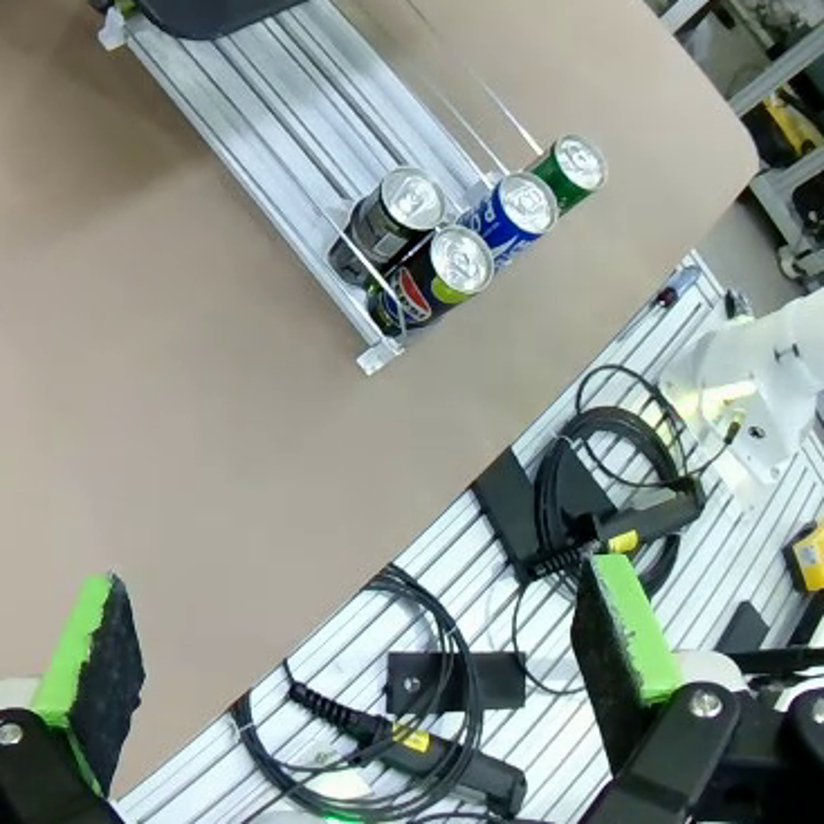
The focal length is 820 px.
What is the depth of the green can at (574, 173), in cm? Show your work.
Physical span ≈ 4.8 cm
Endpoints: (553, 146), (590, 194)
Span in the image = √((590 − 553)² + (194 − 146)²) = 61 px
Distance from the camera = focal length × physical span ÷ span in the image = 820 × 4.8 ÷ 61 = 64.5 cm
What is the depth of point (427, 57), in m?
0.790
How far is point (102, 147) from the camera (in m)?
0.639
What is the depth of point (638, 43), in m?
0.934
